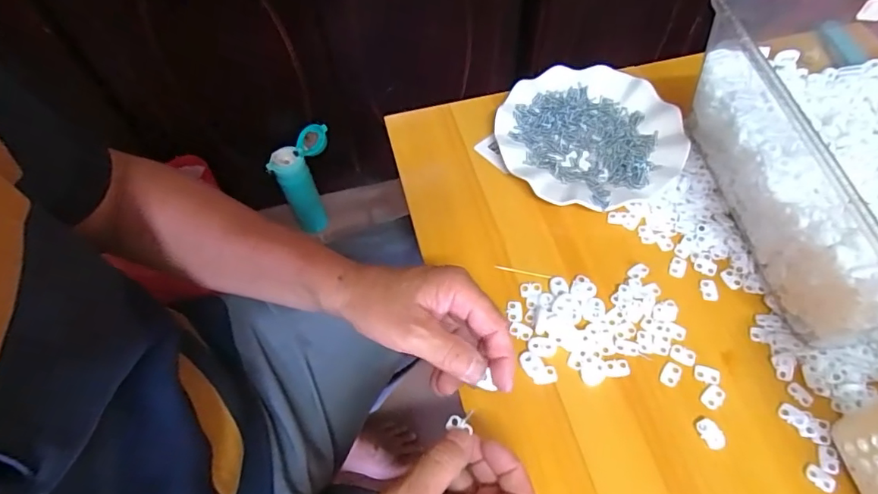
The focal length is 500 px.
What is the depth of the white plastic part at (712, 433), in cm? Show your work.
Edge pixels: (699, 419), (722, 448)
Real size ≈ 2.8 cm
Size in the image = √((722 − 699)² + (448 − 419)²) = 37 px
Distance = focal length × real size ÷ size in the image = 500 × 2.8 ÷ 37 = 37.8 cm
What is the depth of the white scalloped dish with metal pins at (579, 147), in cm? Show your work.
Edge pixels: (495, 141), (690, 141)
Real size ≈ 19.9 cm
Size in the image = 690 − 495 = 195 px
Distance = focal length × real size ÷ size in the image = 500 × 19.9 ÷ 195 = 51.0 cm
